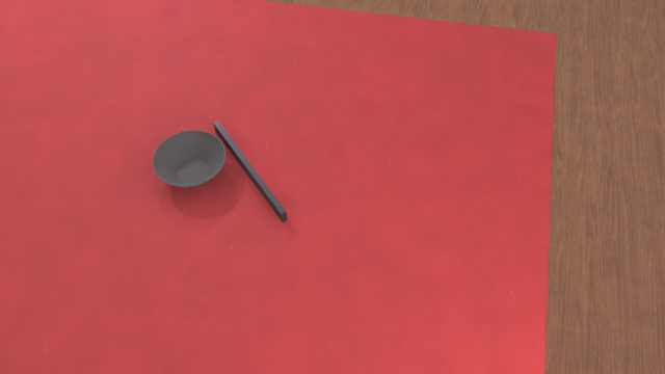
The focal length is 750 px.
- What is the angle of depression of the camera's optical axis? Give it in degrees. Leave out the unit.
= 53
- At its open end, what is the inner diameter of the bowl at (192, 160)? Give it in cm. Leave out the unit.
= 11
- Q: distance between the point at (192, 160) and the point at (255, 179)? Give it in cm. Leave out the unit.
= 11
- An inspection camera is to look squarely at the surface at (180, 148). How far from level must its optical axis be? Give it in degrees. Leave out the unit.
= 44
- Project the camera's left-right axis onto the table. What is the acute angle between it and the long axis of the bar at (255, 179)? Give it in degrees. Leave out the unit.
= 57
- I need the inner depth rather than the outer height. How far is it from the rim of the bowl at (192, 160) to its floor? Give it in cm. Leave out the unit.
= 3
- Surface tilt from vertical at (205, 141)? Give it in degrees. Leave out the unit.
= 40
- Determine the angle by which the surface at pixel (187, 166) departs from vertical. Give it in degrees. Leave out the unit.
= 88
